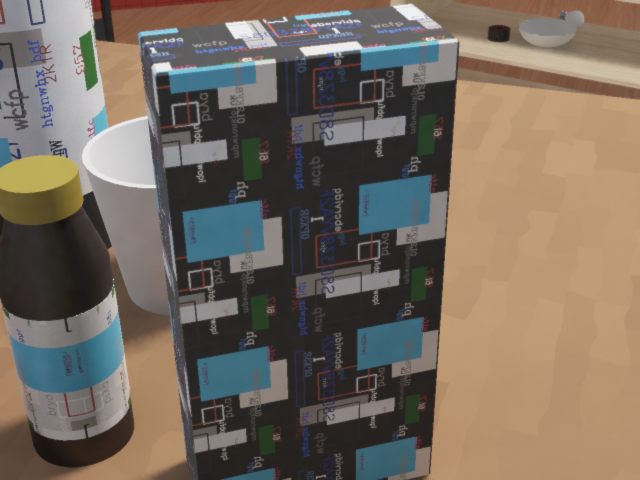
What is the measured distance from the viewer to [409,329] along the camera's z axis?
340mm

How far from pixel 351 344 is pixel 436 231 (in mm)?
51

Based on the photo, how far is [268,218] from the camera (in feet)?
0.982

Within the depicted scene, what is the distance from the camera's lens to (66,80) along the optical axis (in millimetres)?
473

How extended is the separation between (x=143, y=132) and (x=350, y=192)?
0.221m

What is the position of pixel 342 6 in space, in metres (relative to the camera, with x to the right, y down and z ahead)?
(0.076, -0.784, 3.165)

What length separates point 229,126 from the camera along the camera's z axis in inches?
11.01

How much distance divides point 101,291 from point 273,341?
0.250ft

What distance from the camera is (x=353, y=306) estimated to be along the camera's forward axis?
32.7cm

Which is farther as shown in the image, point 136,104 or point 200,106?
point 136,104

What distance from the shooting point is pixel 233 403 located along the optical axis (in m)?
0.333

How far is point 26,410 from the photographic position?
38.4cm

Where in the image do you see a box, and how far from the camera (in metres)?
(304, 237), 0.307 metres

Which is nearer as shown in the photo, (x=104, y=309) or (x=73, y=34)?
(x=104, y=309)

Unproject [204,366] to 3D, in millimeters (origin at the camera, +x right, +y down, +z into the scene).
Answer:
(-39, 43, 321)

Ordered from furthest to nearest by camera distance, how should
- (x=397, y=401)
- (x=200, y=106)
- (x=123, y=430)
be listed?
(x=123, y=430) > (x=397, y=401) > (x=200, y=106)

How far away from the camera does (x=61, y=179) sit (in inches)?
13.29

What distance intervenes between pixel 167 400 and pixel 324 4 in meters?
2.898
